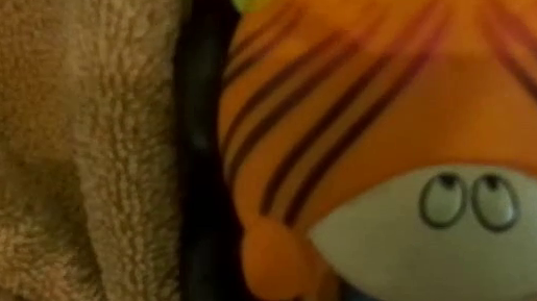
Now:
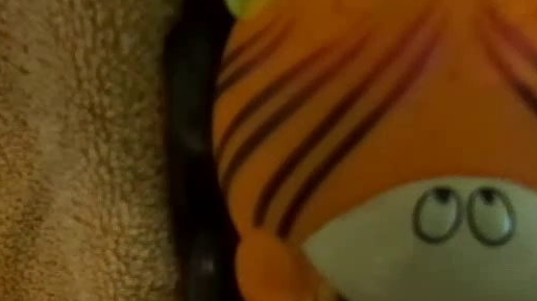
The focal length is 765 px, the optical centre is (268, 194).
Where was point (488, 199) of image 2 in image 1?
moved
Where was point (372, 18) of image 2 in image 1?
moved
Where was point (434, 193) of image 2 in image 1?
moved
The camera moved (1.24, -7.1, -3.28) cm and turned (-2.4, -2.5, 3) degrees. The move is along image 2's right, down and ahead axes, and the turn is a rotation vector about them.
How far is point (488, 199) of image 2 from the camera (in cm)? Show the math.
In image 1: it moved, so can't triangulate
Depth by eye ≈ 11.5 cm
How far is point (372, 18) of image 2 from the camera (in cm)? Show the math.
In image 1: it moved, so can't triangulate
Depth by eye ≈ 11.4 cm
